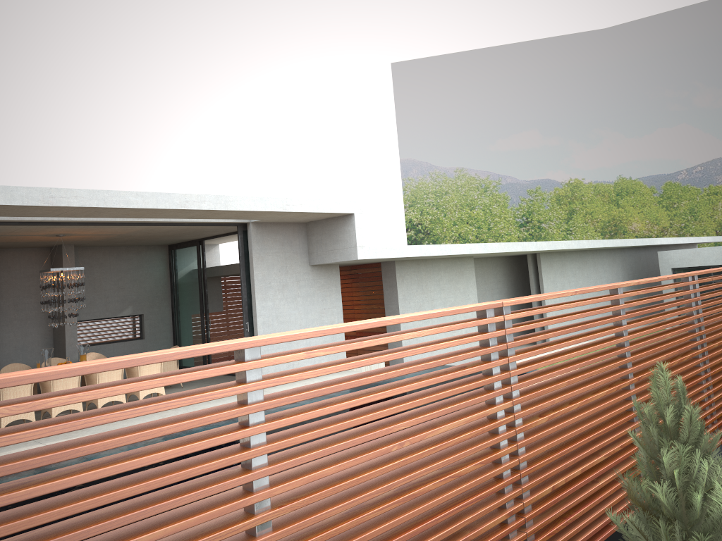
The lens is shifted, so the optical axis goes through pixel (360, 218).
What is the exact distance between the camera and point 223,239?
52.7ft

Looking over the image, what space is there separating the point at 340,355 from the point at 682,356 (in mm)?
8572

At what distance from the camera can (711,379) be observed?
645cm

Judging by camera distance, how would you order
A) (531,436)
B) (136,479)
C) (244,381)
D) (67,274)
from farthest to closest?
(67,274), (531,436), (244,381), (136,479)

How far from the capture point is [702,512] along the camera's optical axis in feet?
11.4

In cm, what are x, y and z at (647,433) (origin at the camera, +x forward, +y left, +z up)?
(359, -165, -124)

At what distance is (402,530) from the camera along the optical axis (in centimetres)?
305

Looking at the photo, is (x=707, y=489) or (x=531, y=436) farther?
(x=531, y=436)

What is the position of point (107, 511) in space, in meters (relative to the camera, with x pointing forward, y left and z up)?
(2.15, 0.87, -1.01)

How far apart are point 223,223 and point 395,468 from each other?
9.65 metres

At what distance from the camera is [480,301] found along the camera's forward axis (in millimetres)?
20066

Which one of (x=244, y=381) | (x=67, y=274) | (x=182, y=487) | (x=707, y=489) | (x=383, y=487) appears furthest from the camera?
(x=67, y=274)

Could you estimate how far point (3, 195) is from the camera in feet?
26.1

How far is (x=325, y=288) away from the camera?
13540 mm

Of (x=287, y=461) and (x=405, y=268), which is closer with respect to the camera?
(x=287, y=461)

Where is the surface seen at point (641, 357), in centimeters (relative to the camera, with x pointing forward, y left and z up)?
(519, -234, -116)

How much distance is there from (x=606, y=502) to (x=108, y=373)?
28.9 feet

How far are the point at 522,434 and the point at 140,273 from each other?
1348 cm

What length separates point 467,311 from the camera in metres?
3.58

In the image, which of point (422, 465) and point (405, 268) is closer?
point (422, 465)

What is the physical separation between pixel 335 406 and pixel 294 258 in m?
10.3

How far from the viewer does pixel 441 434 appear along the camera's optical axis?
347cm

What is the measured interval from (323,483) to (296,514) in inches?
7.1
